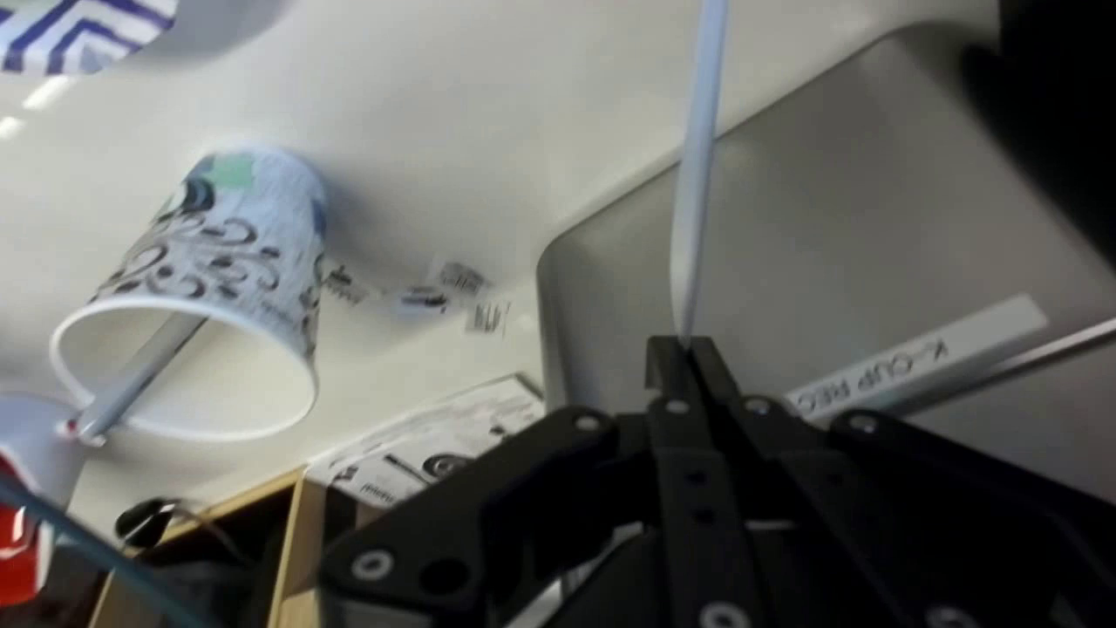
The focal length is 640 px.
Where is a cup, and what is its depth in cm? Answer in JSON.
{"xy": [222, 262], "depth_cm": 23.0}
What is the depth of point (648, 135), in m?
0.31
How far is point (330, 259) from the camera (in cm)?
35.2
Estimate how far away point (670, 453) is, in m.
0.10
